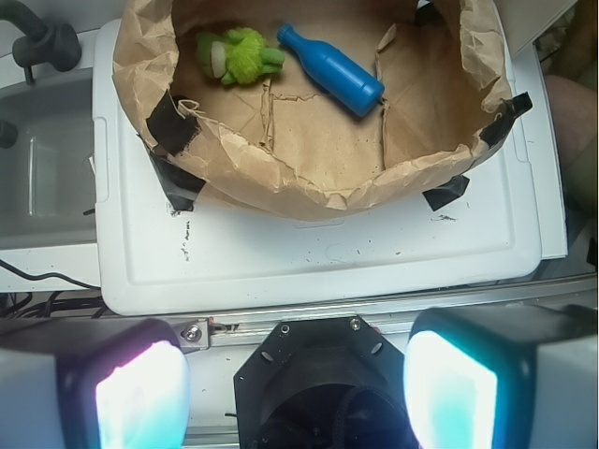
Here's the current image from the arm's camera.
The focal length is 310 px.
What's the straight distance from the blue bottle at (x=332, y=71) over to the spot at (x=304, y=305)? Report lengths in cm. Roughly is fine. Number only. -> 21
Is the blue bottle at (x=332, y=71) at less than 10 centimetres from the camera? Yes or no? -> no
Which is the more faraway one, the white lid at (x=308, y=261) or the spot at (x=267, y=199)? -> white lid at (x=308, y=261)
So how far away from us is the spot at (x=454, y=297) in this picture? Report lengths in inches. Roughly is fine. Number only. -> 11
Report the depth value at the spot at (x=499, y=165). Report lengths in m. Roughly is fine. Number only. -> 0.29
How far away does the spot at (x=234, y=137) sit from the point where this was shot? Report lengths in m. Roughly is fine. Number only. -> 0.16
